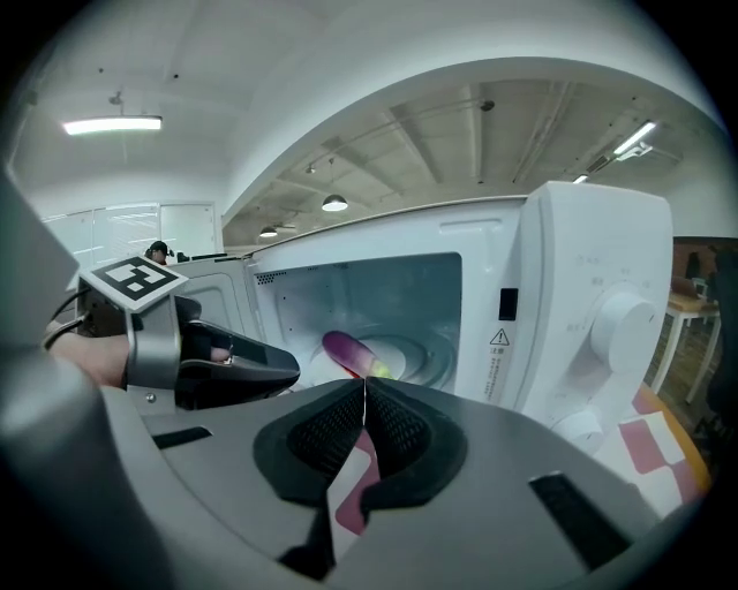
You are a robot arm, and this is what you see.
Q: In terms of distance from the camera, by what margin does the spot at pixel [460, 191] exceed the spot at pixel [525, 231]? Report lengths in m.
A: ~5.09 m
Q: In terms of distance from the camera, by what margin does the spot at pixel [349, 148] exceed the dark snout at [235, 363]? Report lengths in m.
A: ~3.23 m
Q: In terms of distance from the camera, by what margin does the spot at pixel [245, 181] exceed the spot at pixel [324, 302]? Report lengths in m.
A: ~1.43 m
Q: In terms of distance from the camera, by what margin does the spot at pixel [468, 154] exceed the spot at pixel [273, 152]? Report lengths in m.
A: ~2.16 m
